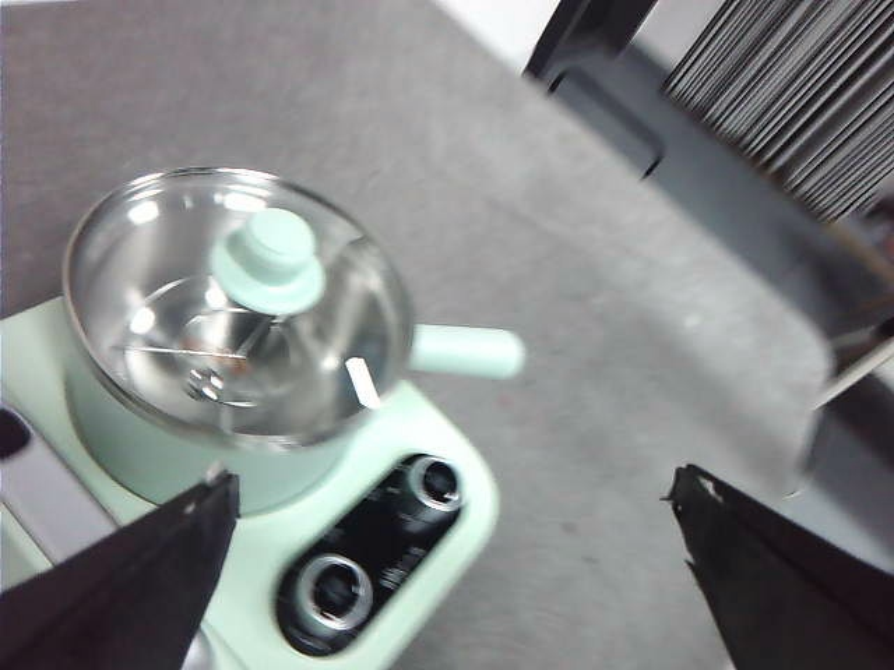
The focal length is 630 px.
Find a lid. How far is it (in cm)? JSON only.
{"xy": [249, 279], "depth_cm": 27.6}
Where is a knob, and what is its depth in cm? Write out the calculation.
Pixel: (333, 589)
Opposite edges: (295, 596), (372, 596)
Apparent size = 372 - 295 = 77 px
Actual size ≈ 3.6 cm
Distance from the camera = focal length * actual size / apparent size = 630 * 3.6 / 77 = 29.5 cm
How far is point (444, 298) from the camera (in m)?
0.563
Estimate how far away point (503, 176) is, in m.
0.712
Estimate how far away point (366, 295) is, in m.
0.355
